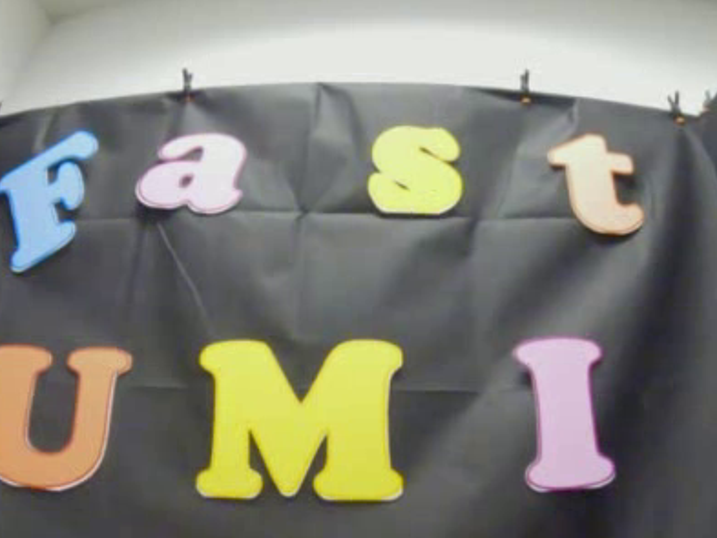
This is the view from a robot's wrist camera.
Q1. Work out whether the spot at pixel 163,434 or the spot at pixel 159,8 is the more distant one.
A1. The spot at pixel 159,8

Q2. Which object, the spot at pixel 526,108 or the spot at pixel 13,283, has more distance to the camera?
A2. The spot at pixel 526,108

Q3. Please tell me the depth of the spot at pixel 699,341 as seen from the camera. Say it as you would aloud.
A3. Ninety-nine centimetres

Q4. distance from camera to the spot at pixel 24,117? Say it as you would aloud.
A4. One hundred thirty-four centimetres

